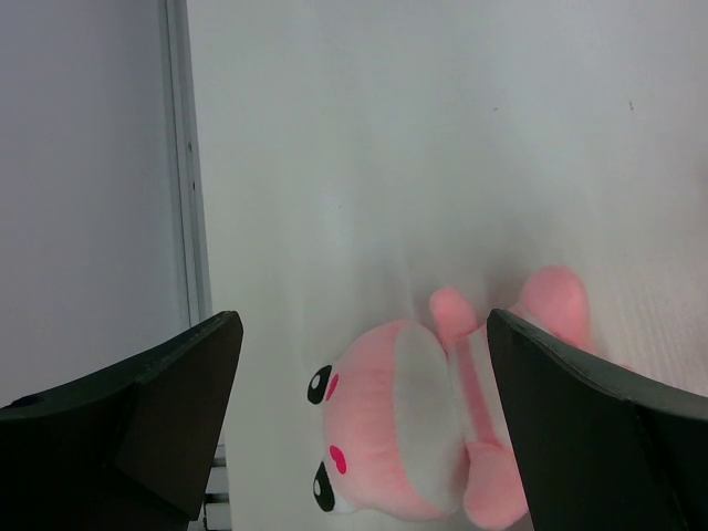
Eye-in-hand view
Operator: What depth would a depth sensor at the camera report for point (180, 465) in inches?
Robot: around 4.0 inches
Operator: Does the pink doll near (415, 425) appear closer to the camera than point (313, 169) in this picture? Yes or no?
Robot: yes
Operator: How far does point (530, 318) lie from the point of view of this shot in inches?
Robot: around 9.5 inches
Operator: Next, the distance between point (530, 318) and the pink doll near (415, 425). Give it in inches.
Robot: around 3.4 inches
